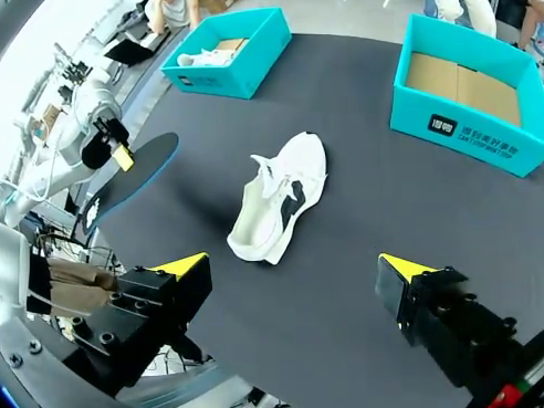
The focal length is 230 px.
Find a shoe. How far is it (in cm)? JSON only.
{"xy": [285, 188], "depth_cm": 41.1}
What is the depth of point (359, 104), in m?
0.536
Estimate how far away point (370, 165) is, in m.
0.471
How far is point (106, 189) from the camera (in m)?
0.295
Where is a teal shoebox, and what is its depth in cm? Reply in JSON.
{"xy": [468, 90], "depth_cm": 45.8}
